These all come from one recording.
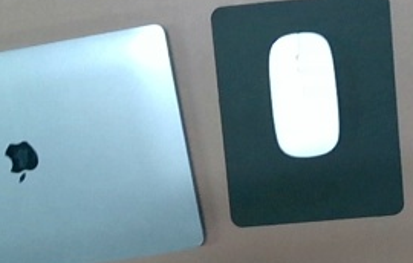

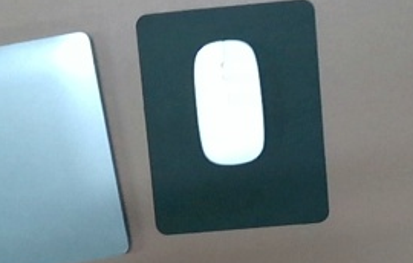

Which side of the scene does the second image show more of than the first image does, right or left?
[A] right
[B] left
[A]
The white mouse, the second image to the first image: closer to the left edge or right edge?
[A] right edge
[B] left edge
[A]
